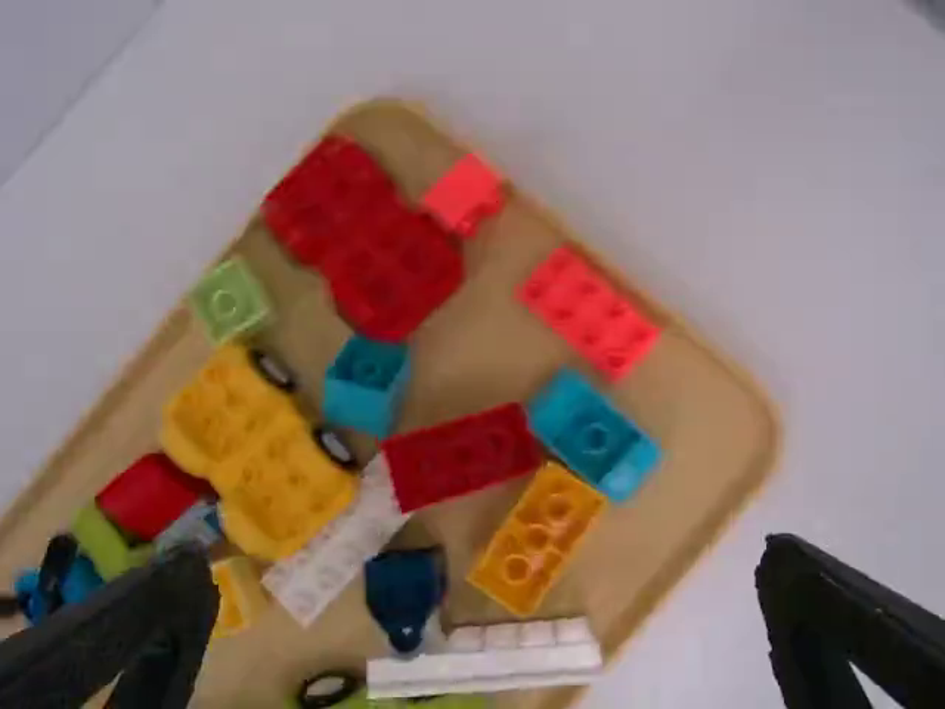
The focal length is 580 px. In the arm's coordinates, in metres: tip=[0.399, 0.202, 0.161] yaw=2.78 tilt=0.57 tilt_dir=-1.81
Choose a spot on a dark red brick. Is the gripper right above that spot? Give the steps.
Dark red brick: pixel (461, 460)
Where the gripper would land: (517, 479)
Gap right in the picture ≈ -0.024 m
Gap up in the picture ≈ 0.009 m
Picture right, in the arm's axes = (cos(yaw), sin(yaw)) = (cos(2.78), sin(2.78)) = (-0.935, 0.354)
Picture up, in the arm's axes = (-sin(yaw), cos(yaw)) = (-0.354, -0.935)
Move = gap right × picture right + gap up × picture up = -0.024 × (-0.935, 0.354) + 0.009 × (-0.354, -0.935) = (0.019, -0.017) m
New position = tip + move = (0.399, 0.202) + (0.019, -0.017) = (0.418, 0.185) m
Length of the move = √(0.019² + (-0.017)²) = 0.025 m
Lined up (within 0.02 m)? 0.025 ≥ 0.02, so no
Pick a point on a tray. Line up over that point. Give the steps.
Tray: pixel (709, 401)
Where the gripper would land: (517, 479)
Gap right in the picture ≈ 0.092 m
Gap up in the picture ≈ 0.035 m
Picture right, in the arm's axes = (cos(yaw), sin(yaw)) = (cos(2.78), sin(2.78)) = (-0.935, 0.354)
Picture up, in the arm's axes = (-sin(yaw), cos(yaw)) = (-0.354, -0.935)
Move = gap right × picture right + gap up × picture up = 0.092 × (-0.935, 0.354) + 0.035 × (-0.354, -0.935) = (-0.098, 0.000) m
New position = tip + move = (0.399, 0.202) + (-0.098, 0.000) = (0.301, 0.202) m
Length of the move = √((-0.098)² + 0.000²) = 0.098 m
Lined up already (within 0.02 m)? 0.098 ≥ 0.02, so no
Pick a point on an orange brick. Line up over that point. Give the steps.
Orange brick: pixel (539, 536)
Where the gripper would land: (517, 479)
Gap right in the picture ≈ 0.010 m
Gap up in the picture ≈ -0.025 m
Picture right, in the arm's axes = (cos(yaw), sin(yaw)) = (cos(2.78), sin(2.78)) = (-0.935, 0.354)
Picture up, in the arm's axes = (-sin(yaw), cos(yaw)) = (-0.354, -0.935)
Move = gap right × picture right + gap up × picture up = 0.010 × (-0.935, 0.354) + (-0.025) × (-0.354, -0.935) = (-0.001, 0.027) m
New position = tip + move = (0.399, 0.202) + (-0.001, 0.027) = (0.398, 0.229) m
Length of the move = √((-0.001)² + 0.027²) = 0.027 m
Lined up already (within 0.02 m)? 0.027 ≥ 0.02, so no
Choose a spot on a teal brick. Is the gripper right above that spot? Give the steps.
Teal brick: pixel (594, 432)
Where the gripper would land: (517, 479)
Gap right in the picture ≈ 0.035 m
Gap up in the picture ≈ 0.021 m
Picture right, in the arm's axes = (cos(yaw), sin(yaw)) = (cos(2.78), sin(2.78)) = (-0.935, 0.354)
Picture up, in the arm's axes = (-sin(yaw), cos(yaw)) = (-0.354, -0.935)
Move = gap right × picture right + gap up × picture up = 0.035 × (-0.935, 0.354) + 0.021 × (-0.354, -0.935) = (-0.040, -0.007) m
New position = tip + move = (0.399, 0.202) + (-0.040, -0.007) = (0.359, 0.195) m
Length of the move = √((-0.040)² + (-0.007)²) = 0.041 m
Lined up (within 0.02 m)? 0.041 ≥ 0.02, so no
